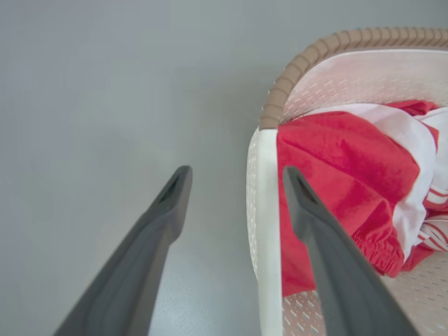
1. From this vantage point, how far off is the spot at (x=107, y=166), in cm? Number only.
25.5
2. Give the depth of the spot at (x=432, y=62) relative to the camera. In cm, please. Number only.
14.8
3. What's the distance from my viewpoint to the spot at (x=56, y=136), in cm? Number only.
25.1
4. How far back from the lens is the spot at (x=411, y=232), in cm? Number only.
19.9
